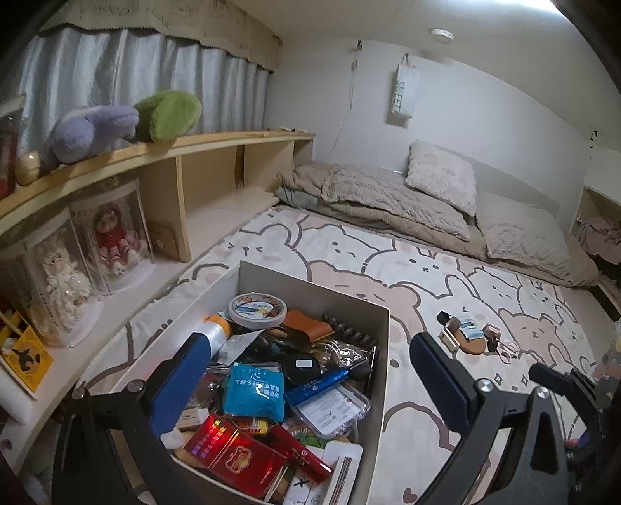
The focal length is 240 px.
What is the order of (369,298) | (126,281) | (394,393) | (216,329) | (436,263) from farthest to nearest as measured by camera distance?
(436,263) → (369,298) → (126,281) → (394,393) → (216,329)

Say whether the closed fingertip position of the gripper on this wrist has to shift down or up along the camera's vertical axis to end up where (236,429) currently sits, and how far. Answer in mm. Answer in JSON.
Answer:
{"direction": "down", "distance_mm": 123}

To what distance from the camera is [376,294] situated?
0.587 metres

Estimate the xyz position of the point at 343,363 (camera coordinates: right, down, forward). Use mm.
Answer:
(46, 124, 287)

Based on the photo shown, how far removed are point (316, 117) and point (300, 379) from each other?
1.328 metres

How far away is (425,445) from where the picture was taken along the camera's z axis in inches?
9.95

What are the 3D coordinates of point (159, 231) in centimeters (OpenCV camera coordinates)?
(-34.1, -8.1, 46.8)

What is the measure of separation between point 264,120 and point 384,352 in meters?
1.422

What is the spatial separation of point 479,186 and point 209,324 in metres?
1.449

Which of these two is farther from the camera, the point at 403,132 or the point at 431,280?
the point at 403,132

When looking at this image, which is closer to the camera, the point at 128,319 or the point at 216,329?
the point at 216,329

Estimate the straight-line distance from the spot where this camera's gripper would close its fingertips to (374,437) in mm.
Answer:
163

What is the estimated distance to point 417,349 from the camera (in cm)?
9.9

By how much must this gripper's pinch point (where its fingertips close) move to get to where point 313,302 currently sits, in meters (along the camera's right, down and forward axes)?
(0.009, 0.023, 0.257)

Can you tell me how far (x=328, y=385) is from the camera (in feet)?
0.828

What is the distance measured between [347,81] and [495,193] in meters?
1.054

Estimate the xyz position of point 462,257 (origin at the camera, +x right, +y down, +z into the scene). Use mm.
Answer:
(628, -36, 828)

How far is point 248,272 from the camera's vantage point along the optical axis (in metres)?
0.399

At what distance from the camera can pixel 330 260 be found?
26.84 inches

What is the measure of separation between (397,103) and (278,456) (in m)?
1.326

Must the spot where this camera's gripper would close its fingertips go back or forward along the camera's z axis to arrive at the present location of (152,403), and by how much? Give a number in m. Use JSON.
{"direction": "back", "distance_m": 0.075}

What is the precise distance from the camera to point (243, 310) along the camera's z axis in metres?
0.355

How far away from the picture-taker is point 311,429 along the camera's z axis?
8.35 inches

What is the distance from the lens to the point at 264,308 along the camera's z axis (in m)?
0.369

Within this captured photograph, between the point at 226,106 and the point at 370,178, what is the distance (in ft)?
2.386

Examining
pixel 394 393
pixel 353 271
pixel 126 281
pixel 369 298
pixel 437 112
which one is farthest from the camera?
pixel 437 112

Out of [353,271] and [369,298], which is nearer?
[369,298]
